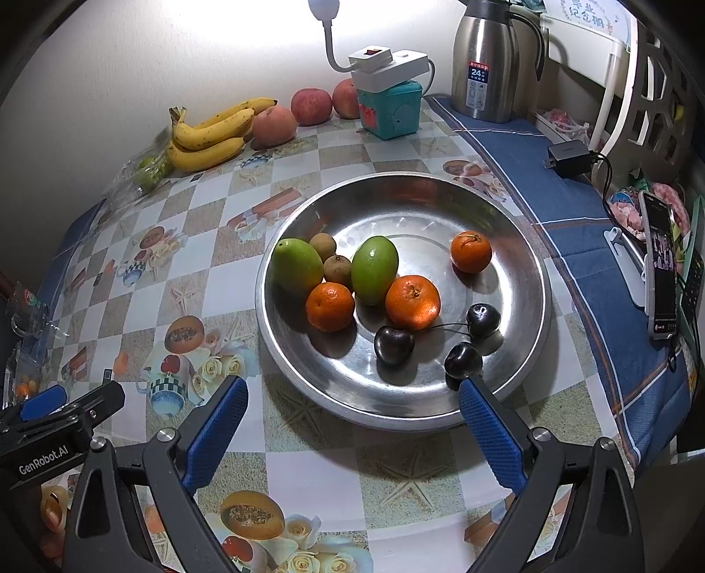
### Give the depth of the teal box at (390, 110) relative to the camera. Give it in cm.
30.1 centimetres

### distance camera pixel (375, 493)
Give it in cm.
14.8 centimetres

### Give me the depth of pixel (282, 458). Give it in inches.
6.6 inches

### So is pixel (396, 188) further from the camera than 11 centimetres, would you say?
yes

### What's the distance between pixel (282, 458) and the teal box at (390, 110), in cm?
41.4 centimetres

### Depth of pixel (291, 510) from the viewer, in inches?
5.7 inches

